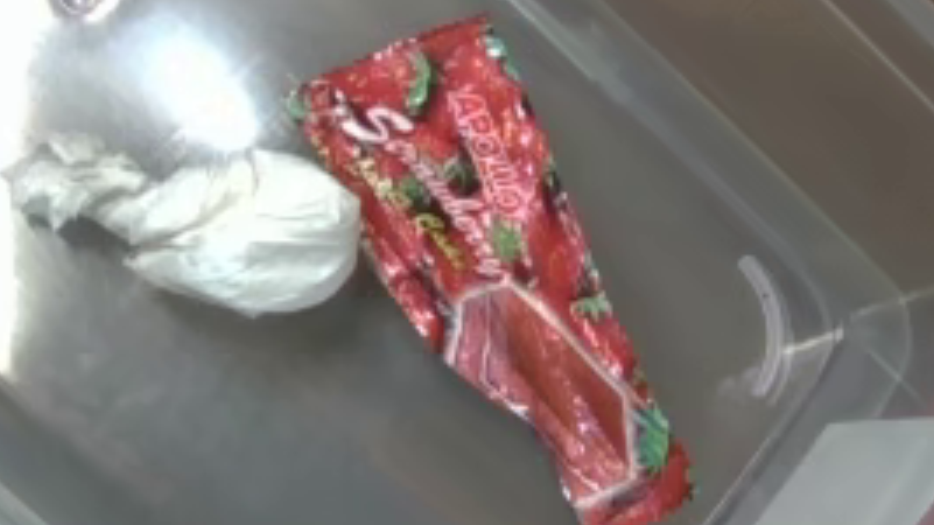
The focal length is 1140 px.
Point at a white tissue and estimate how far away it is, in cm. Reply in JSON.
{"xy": [236, 229], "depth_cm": 24.5}
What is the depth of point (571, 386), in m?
0.278
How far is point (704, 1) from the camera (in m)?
0.271
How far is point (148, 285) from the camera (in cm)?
27.3
